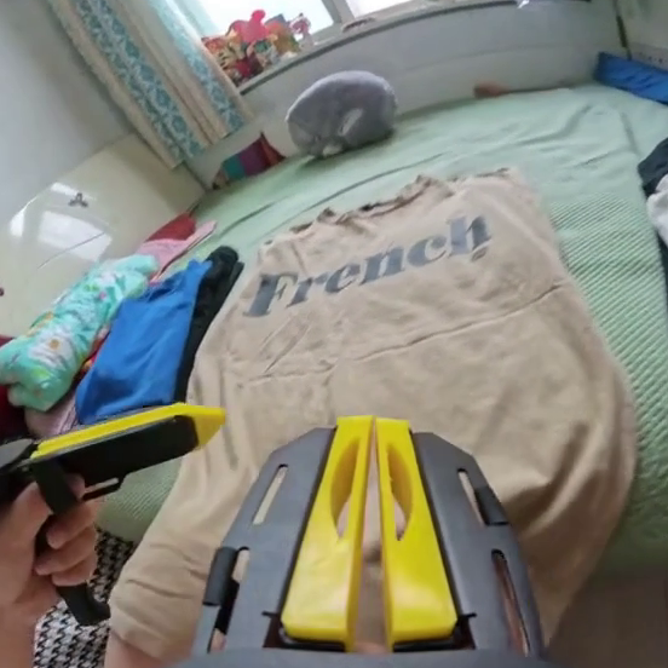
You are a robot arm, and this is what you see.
1. What's the camera's distance to pixel x=345, y=171? Tell me briefly.
The camera is 35.8 in from pixel x=345, y=171.
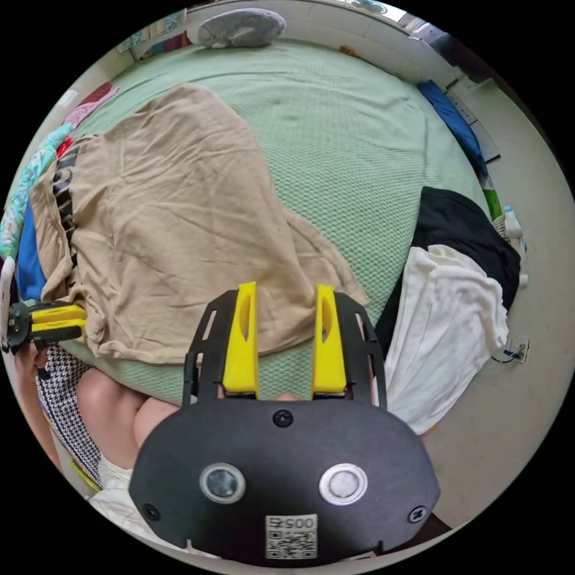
2. What's the camera's distance to pixel x=230, y=257? Tell me briefly.
The camera is 6.8 in from pixel x=230, y=257.
